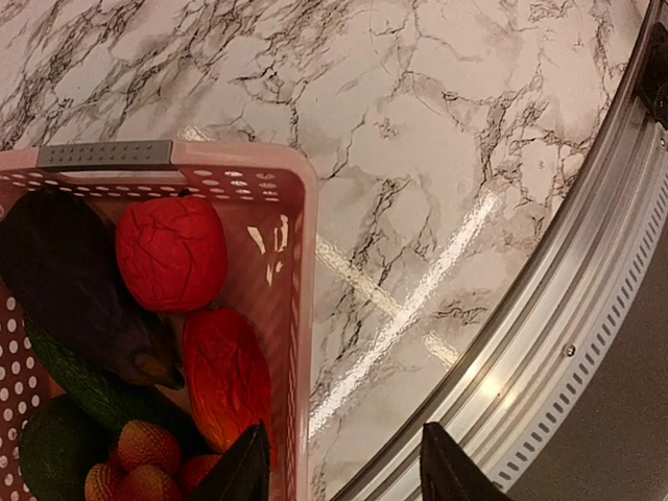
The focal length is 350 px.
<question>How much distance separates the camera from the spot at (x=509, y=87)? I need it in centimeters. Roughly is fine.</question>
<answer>25 cm</answer>
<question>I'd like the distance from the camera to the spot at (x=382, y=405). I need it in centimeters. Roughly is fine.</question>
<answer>23 cm</answer>
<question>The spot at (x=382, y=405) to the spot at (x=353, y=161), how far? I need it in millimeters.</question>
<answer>170 mm</answer>
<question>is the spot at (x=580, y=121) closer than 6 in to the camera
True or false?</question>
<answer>False</answer>
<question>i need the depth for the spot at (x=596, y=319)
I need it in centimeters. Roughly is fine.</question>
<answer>26 cm</answer>
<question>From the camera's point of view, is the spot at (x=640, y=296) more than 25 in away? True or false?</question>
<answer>False</answer>
